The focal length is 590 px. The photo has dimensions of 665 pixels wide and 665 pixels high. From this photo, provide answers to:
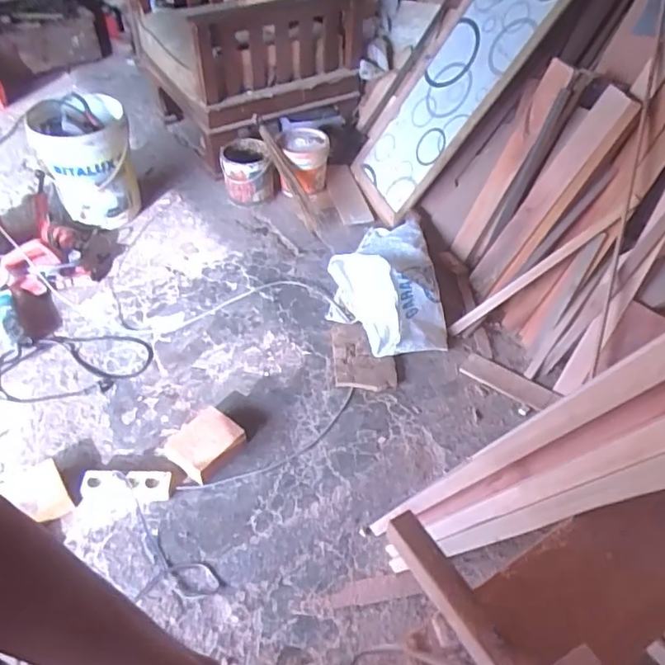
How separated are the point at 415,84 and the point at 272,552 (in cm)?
164.7

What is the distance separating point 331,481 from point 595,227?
3.283 ft

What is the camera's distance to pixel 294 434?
1.515 m

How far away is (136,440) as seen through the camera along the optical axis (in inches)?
58.83

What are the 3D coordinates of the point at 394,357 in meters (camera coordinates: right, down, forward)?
(0.175, 0.071, 1.646)

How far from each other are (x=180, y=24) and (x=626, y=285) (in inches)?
62.85

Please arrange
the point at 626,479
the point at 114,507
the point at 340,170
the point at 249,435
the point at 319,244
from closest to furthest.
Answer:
the point at 626,479 < the point at 114,507 < the point at 249,435 < the point at 319,244 < the point at 340,170

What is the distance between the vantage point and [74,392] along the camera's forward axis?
157.4cm

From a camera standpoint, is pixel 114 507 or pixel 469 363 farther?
pixel 469 363

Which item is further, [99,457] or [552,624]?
[99,457]

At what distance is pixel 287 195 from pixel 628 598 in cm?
172.1

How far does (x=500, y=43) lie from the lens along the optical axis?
1794 millimetres

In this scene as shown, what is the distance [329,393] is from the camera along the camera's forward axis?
1.608m

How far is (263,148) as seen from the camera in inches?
80.71

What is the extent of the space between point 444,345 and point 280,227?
74.0cm

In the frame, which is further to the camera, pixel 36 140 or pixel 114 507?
pixel 36 140

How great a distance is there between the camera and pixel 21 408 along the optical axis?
154.3 centimetres

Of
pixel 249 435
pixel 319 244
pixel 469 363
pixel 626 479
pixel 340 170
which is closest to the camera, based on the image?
pixel 626 479

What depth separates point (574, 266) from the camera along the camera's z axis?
1.659 meters

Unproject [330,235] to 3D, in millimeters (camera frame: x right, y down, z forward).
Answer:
(-7, -341, 2063)

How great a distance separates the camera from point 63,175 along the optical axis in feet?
6.086

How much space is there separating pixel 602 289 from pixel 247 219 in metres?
1.179

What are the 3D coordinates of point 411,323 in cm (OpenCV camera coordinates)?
(22.2, -2.7, 165.2)
